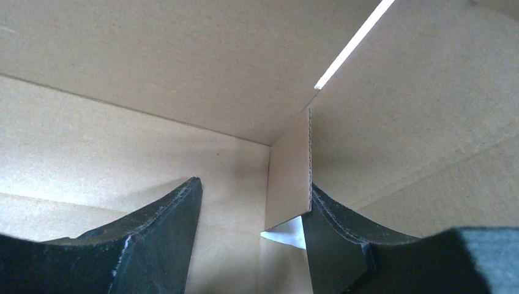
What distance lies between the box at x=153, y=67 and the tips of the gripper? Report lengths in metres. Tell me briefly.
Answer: About 0.077m straight-line.
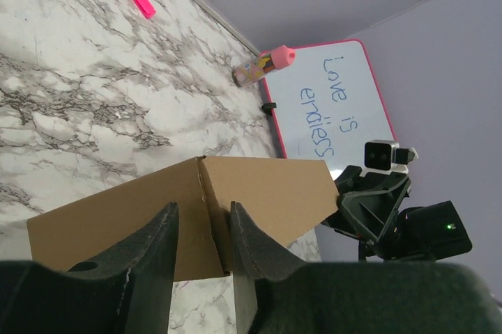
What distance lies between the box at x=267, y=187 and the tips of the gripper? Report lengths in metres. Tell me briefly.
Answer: About 0.067m straight-line.
